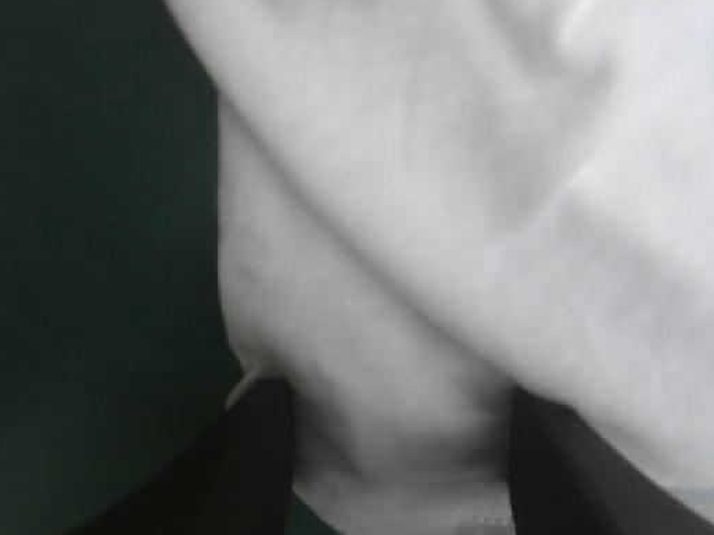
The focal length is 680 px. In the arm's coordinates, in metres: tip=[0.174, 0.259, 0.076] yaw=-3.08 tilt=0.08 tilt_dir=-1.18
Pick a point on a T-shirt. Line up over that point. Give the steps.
T-shirt: at (409, 505)
Going straight down, the gripper lands at: (400, 430)
Gap right in the picture ≈ 0.002 m
Gap up in the picture ≈ -0.014 m
Picture right, in the arm's axes = (cos(yaw), sin(yaw)) = (cos(-3.08), sin(-3.08)) = (-0.998, -0.062)
Picture up, in the arm's axes = (-sin(yaw), cos(yaw)) = (0.062, -0.998)
Move = gap right × picture right + gap up × picture up = 0.002 × (-0.998, -0.062) + (-0.014) × (0.062, -0.998) = (-0.003, 0.014) m
New position = tip + move = (0.174, 0.259) + (-0.003, 0.014) = (0.171, 0.273) m
Distance to move = √((-0.003)² + 0.014²) = 0.014 m
Already lined up (within 0.02 m)? 0.014 < 0.02, so yes
